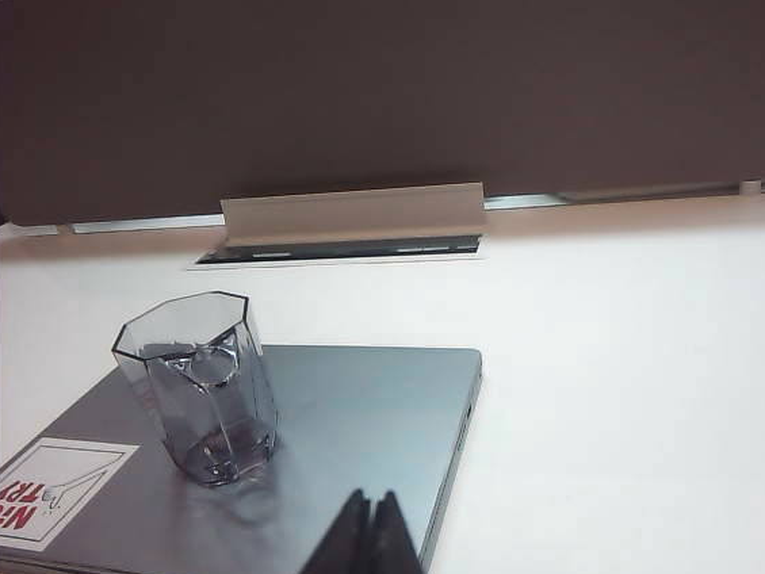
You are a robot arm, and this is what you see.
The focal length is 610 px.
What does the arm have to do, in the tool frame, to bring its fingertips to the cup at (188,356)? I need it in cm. Move 13.1cm to the left, 13.5cm down and 20.4cm forward.
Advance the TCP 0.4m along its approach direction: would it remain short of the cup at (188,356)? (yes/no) No
